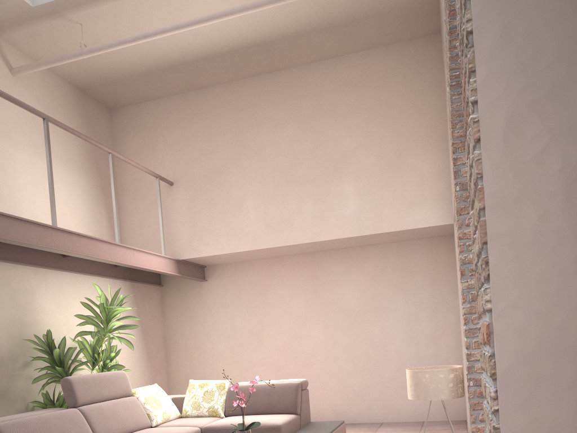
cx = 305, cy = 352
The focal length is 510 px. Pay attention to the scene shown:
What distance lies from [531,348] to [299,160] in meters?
5.33

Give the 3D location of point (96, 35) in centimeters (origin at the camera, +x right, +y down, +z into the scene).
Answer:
(-207, -313, 505)

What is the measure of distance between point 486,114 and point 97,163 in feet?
20.3

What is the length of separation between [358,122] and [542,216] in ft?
16.9

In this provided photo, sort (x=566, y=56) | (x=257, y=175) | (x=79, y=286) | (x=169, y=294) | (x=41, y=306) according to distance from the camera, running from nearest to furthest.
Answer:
(x=566, y=56) → (x=41, y=306) → (x=79, y=286) → (x=257, y=175) → (x=169, y=294)

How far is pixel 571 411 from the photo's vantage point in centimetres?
110

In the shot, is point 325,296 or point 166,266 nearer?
point 166,266

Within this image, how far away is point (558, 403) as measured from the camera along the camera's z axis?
3.63ft

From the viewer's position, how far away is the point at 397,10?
198 inches

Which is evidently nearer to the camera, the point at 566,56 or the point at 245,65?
the point at 566,56

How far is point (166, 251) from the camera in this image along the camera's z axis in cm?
645

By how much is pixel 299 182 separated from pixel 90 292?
8.91 ft

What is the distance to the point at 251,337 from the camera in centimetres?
691

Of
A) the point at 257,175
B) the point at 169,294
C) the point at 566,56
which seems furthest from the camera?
the point at 169,294

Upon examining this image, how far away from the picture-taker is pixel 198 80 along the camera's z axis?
19.8ft

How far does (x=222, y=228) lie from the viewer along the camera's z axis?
623cm

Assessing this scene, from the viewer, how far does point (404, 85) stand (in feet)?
18.3

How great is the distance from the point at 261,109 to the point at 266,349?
294 centimetres

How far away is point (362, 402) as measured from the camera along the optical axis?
6523mm

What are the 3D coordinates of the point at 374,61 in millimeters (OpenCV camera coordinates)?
(764, -3216, 5642)

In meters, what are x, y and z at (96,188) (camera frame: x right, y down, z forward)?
(-2.55, -2.00, 6.20)

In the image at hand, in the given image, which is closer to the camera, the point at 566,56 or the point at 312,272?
the point at 566,56

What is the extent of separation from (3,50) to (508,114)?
5.72m
